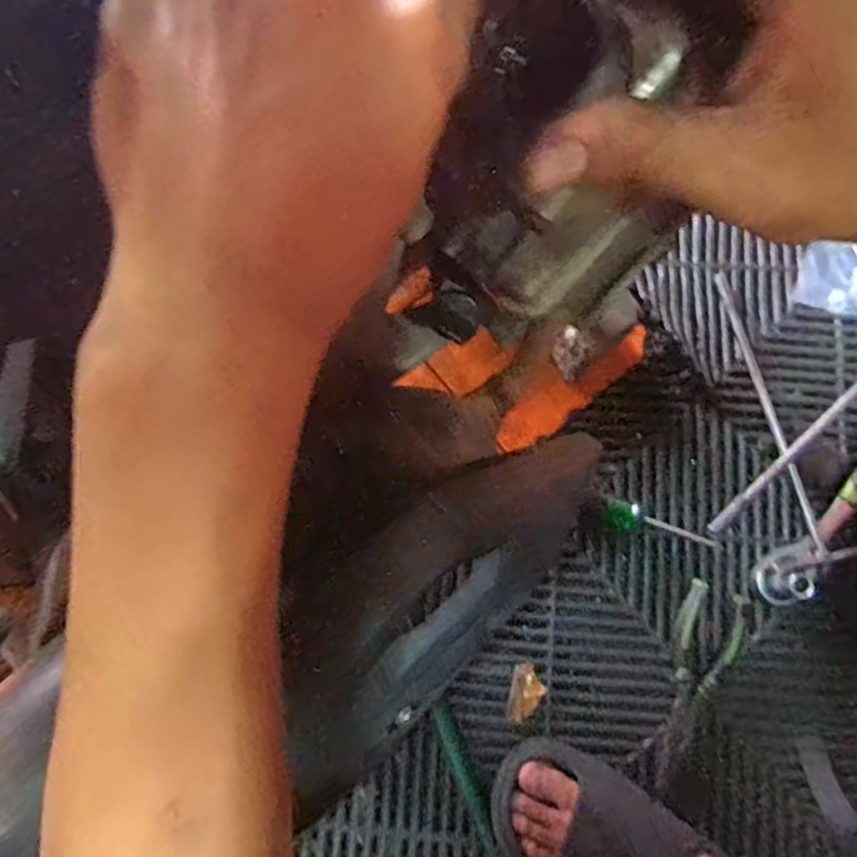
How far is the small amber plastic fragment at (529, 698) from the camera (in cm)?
60.0
